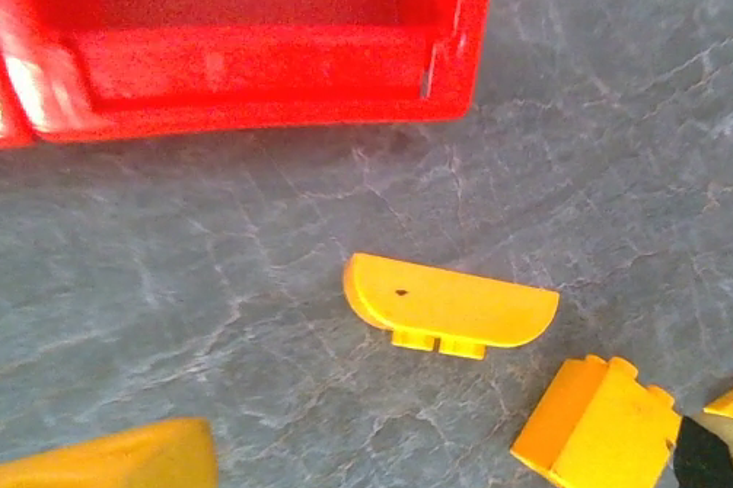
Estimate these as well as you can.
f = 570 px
Operator: How far do I shift left or right to line up with the yellow wedge?
Robot: Right: 4.7 cm
Operator: What's the remaining forward stroke to the yellow wedge?
Robot: Approx. 5.8 cm
